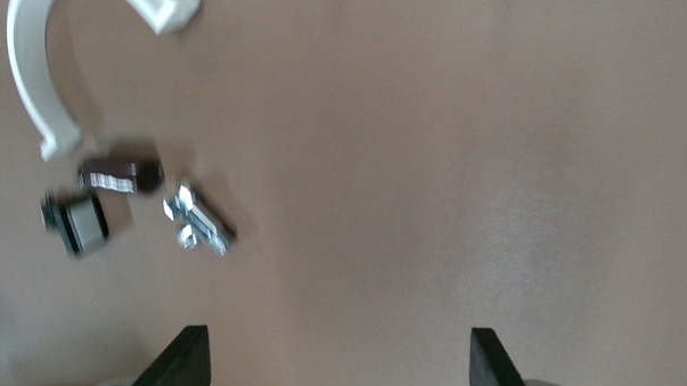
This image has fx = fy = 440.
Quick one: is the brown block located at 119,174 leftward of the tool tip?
Yes

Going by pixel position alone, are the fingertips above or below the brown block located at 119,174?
Below

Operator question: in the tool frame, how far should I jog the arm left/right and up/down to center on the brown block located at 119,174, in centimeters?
Left by 18.4 cm, up by 5.4 cm

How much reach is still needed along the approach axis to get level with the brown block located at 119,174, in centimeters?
18.4 cm

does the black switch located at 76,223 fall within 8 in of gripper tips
No

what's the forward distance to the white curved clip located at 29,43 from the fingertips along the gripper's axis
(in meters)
0.187 m

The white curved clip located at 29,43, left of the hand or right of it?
Left

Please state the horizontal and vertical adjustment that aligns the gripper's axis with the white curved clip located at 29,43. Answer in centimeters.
Left by 25.0 cm, up by 15.5 cm

